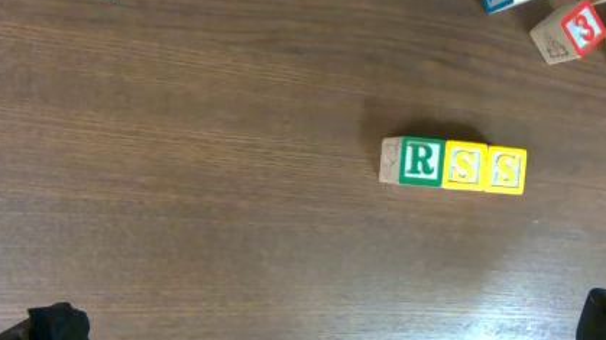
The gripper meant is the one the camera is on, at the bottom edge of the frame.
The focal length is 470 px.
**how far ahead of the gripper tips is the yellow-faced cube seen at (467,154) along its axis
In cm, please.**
20.0 cm in the pointing direction.

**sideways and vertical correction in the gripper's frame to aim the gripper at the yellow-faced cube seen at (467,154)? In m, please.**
The alignment correction needed for the yellow-faced cube seen at (467,154) in the gripper frame is 0.095 m right and 0.055 m down.

